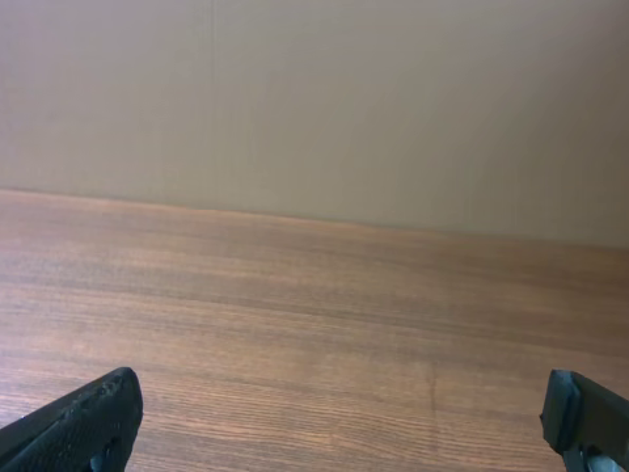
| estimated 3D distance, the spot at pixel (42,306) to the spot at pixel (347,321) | 292 mm |
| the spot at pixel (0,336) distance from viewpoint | 384 mm |
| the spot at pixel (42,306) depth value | 424 mm |
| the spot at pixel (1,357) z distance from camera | 361 mm |
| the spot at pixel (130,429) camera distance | 93 mm |
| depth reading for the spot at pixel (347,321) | 419 mm |
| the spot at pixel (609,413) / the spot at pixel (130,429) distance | 94 mm |
